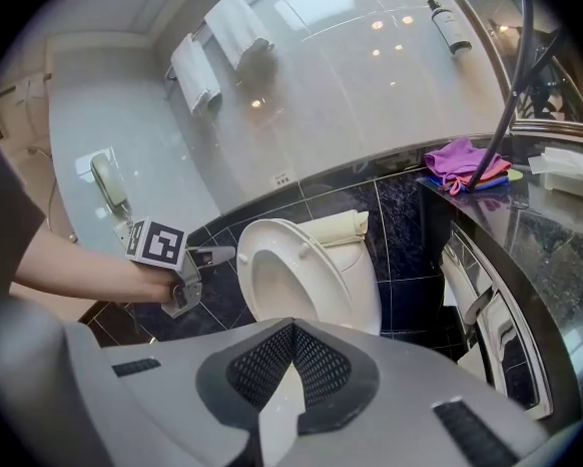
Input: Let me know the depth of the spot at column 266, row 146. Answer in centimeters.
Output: About 47.5 cm from the camera.
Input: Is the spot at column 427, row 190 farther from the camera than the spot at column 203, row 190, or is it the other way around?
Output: I'd go with the spot at column 203, row 190.
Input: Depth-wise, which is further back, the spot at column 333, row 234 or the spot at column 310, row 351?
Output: The spot at column 333, row 234.
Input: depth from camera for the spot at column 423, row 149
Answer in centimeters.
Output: That's 29.8 cm.
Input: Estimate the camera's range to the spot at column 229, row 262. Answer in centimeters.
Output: Roughly 73.7 cm from the viewpoint.
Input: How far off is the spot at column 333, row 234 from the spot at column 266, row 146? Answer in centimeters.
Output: Somewhere around 36.3 cm.
